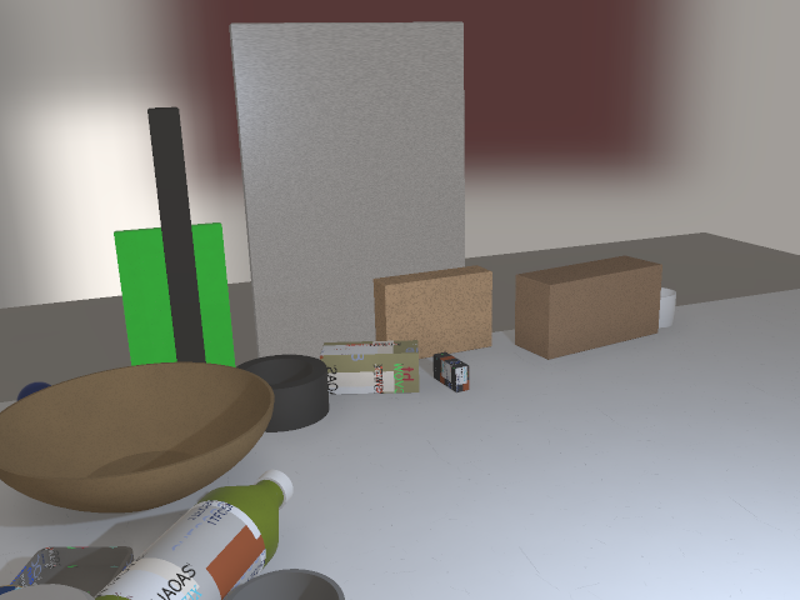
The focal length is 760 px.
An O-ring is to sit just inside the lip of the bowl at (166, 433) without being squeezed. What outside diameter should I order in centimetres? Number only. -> 24.2
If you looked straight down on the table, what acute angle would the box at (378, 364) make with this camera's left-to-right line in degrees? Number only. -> 1
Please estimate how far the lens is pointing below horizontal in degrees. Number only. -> 16
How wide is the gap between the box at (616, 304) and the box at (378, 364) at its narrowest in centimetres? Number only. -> 16.9
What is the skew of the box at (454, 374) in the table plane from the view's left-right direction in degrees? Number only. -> 64
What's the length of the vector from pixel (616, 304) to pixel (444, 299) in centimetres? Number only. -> 23.2
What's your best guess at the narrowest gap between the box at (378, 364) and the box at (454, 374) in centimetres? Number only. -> 1.8
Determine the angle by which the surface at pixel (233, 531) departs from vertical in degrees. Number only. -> 49
